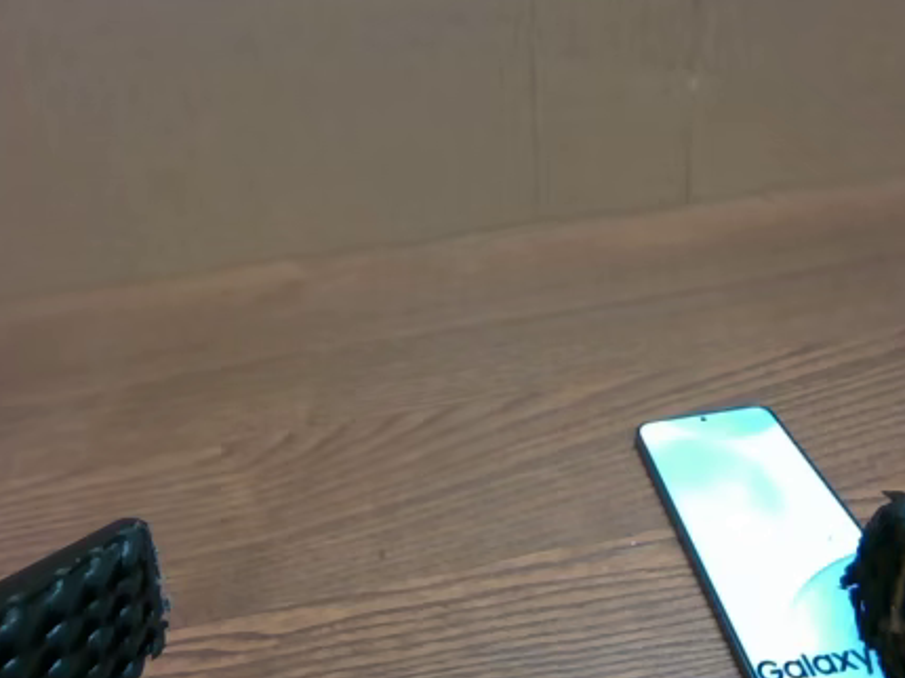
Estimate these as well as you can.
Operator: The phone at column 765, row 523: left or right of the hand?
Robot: Easy: right.
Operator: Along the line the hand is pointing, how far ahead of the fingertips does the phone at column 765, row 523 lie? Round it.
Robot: Close to 0.16m.
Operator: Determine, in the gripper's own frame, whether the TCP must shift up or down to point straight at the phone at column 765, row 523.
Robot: Go down.
